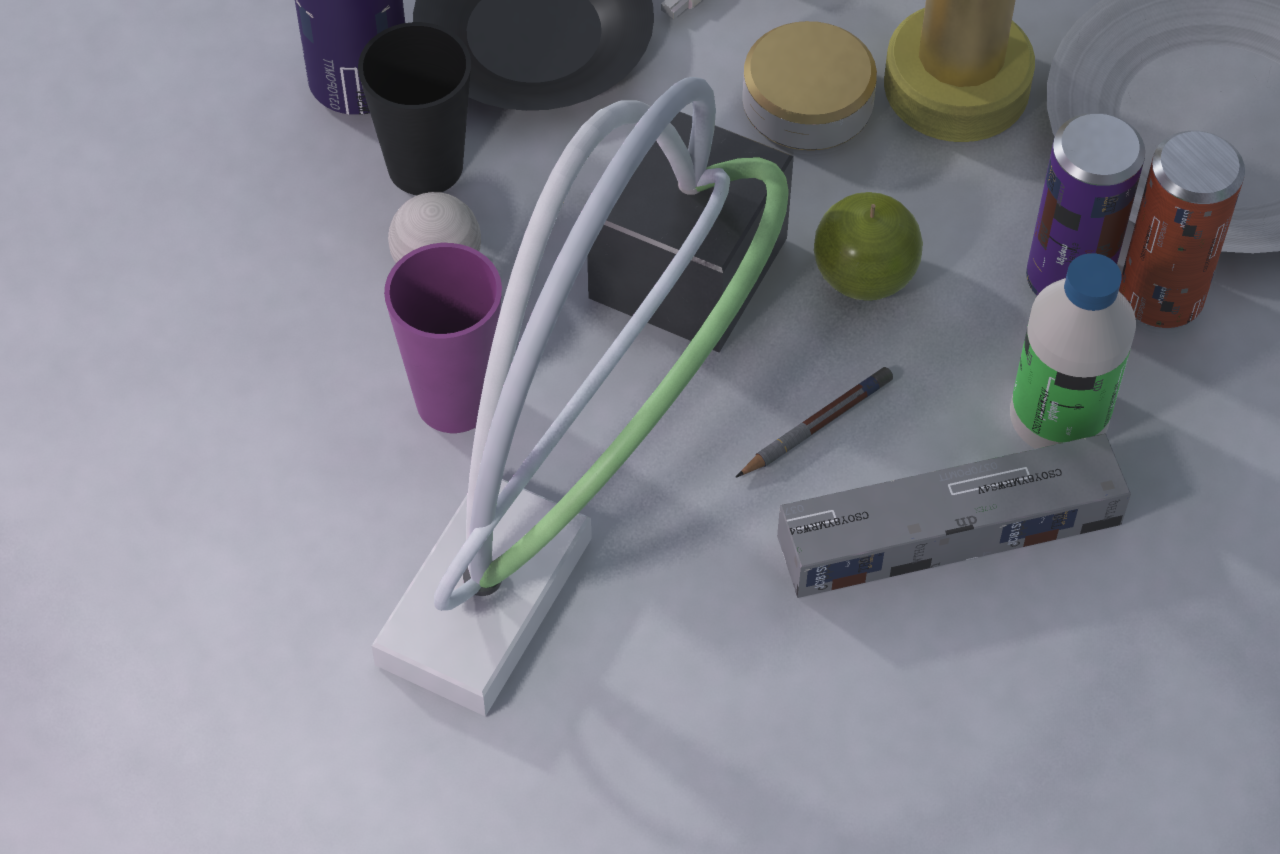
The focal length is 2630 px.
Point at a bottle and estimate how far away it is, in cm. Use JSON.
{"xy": [1073, 355], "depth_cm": 147.9}
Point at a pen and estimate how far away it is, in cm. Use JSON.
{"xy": [818, 420], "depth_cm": 156.5}
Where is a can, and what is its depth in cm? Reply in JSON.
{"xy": [809, 85], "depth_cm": 167.0}
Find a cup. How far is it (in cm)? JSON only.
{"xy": [445, 305], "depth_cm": 154.4}
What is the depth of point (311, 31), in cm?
163.9
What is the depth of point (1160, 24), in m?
1.73
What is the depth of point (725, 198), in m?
1.49
